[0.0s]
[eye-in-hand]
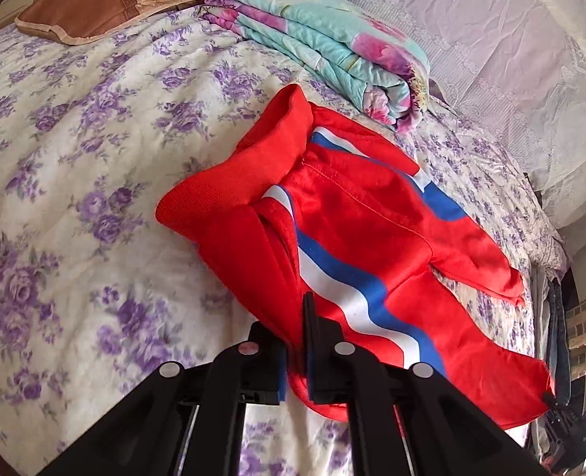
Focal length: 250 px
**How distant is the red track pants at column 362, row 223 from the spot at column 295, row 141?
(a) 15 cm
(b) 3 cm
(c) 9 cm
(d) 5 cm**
(c) 9 cm

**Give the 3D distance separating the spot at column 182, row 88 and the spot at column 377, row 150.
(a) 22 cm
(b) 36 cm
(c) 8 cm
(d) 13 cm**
(a) 22 cm

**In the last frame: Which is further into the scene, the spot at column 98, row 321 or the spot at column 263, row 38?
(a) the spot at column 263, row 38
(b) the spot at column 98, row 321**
(a) the spot at column 263, row 38

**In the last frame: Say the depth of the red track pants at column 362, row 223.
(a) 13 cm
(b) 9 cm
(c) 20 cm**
(c) 20 cm

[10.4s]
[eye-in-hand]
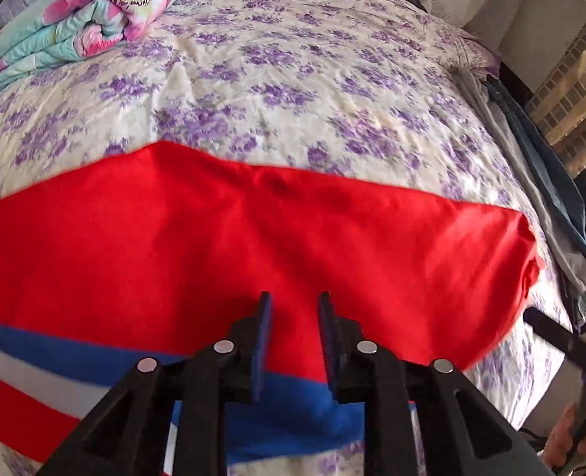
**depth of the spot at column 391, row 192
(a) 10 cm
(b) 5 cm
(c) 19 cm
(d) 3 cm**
(c) 19 cm

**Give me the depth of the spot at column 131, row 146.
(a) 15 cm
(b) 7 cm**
(a) 15 cm

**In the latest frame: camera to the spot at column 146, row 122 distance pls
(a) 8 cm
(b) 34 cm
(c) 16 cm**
(c) 16 cm

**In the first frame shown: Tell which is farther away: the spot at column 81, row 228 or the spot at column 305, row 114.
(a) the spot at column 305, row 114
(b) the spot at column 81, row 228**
(a) the spot at column 305, row 114

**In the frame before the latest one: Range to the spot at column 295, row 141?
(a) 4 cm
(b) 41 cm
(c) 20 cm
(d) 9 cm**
(c) 20 cm

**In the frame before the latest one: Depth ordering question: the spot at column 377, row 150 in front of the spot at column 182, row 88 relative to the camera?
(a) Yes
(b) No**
(b) No

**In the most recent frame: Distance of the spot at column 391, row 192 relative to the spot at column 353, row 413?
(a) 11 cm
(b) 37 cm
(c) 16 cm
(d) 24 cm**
(c) 16 cm

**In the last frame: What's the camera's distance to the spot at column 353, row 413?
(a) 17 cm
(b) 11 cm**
(b) 11 cm

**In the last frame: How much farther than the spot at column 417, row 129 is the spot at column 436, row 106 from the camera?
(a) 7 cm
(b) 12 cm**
(a) 7 cm

